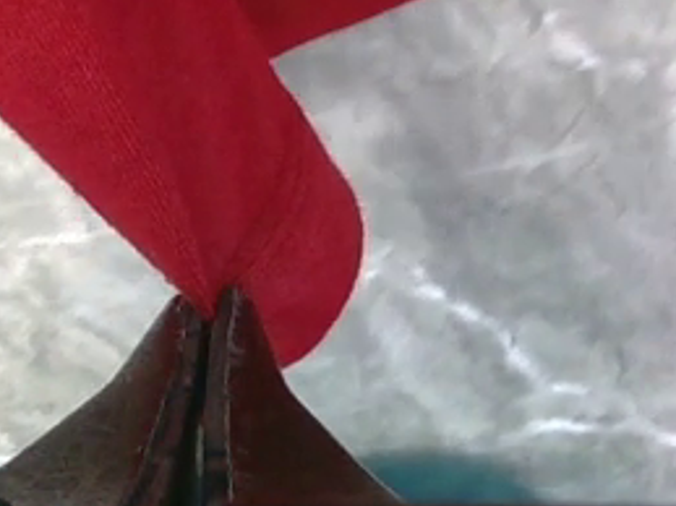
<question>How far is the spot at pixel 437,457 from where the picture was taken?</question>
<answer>about 30.4 centimeters</answer>
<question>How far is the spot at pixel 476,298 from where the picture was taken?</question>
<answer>about 26.3 centimeters</answer>
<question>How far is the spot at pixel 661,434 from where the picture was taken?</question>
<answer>about 30.1 centimeters</answer>
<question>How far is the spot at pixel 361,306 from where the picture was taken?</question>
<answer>about 26.3 centimeters</answer>
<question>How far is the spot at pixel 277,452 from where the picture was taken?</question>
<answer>about 8.9 centimeters</answer>
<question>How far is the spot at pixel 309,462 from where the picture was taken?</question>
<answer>about 8.7 centimeters</answer>
